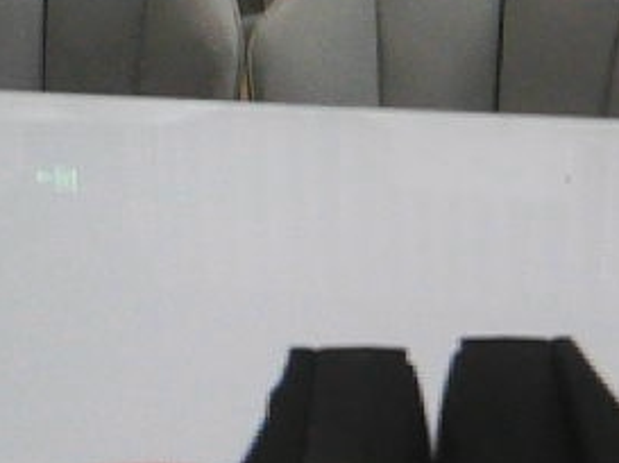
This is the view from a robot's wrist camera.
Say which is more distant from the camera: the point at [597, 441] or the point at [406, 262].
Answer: The point at [406, 262].
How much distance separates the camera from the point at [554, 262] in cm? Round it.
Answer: 63 centimeters.
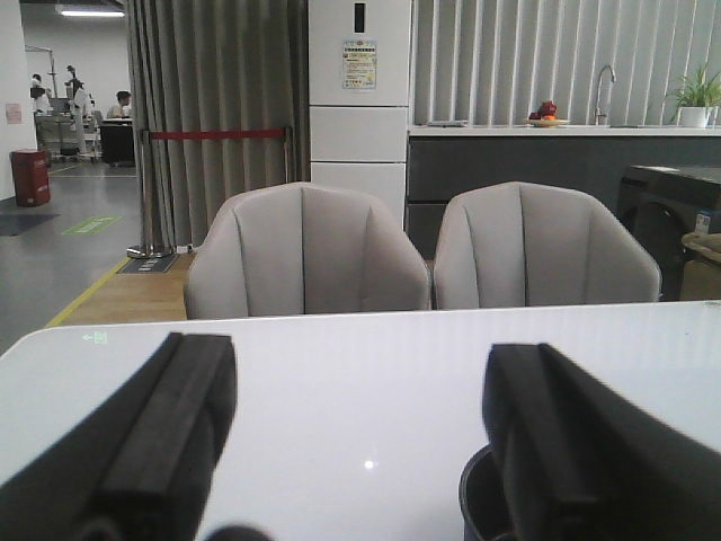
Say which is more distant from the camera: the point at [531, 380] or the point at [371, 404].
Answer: The point at [371, 404].
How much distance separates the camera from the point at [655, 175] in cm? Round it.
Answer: 214 centimeters.
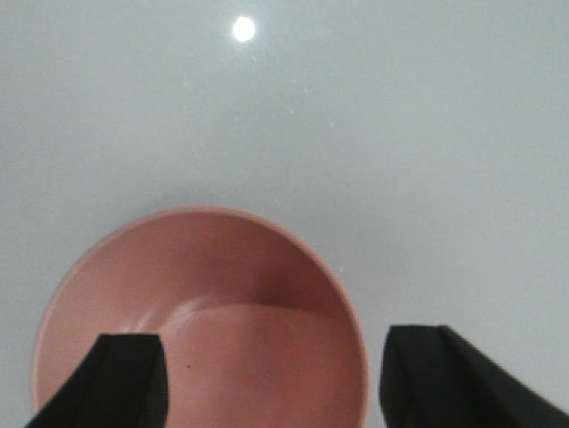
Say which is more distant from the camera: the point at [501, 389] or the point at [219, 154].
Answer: The point at [219, 154].
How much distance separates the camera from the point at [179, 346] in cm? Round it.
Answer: 27 centimeters.
